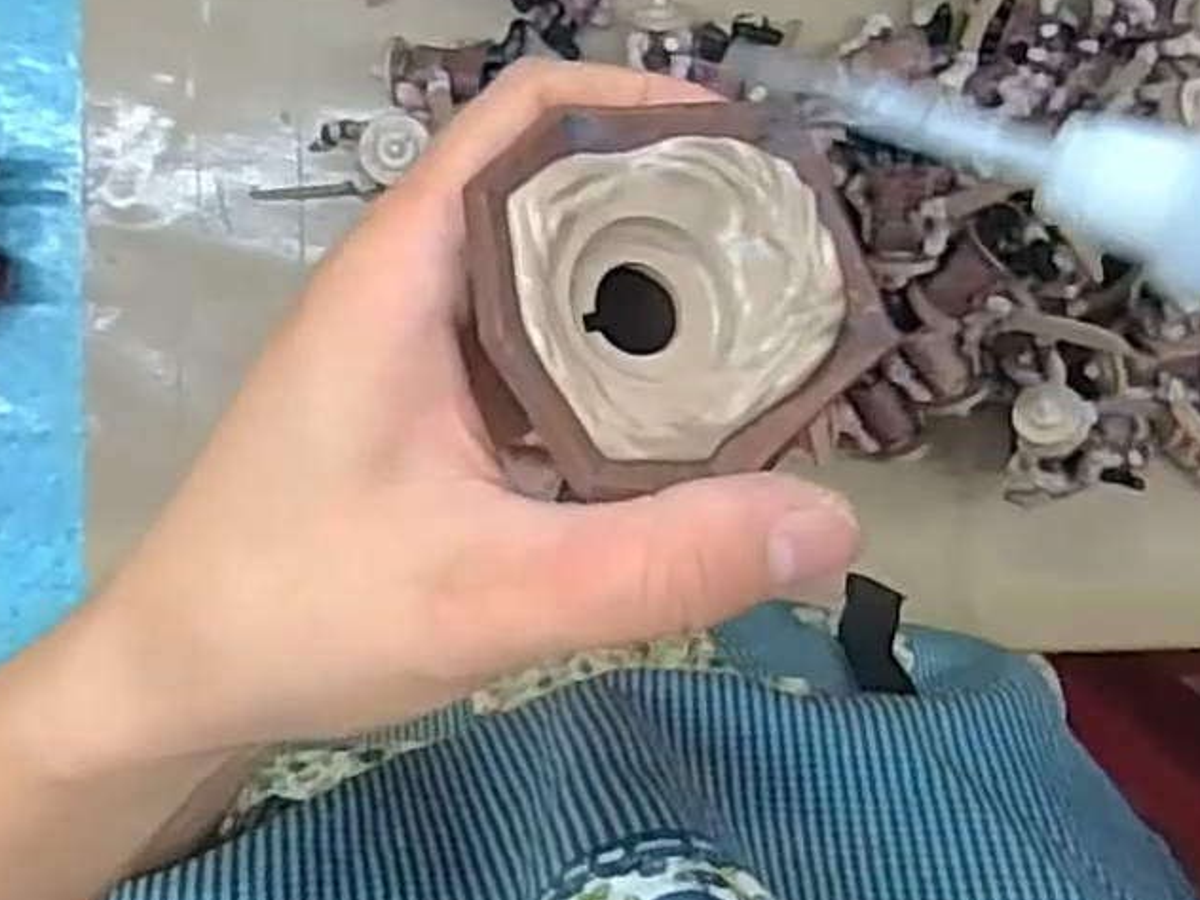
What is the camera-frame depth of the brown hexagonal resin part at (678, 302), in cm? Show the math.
Edge pixels: (460, 332), (896, 332)
Physical size across the line of sight ≈ 6.9 cm
Size in pixels = 896 − 460 = 436 px
Focal length ≈ 1330 px
Depth = focal length × physical size ÷ size in pixels = 1330 × 6.9 ÷ 436 = 21.0 cm
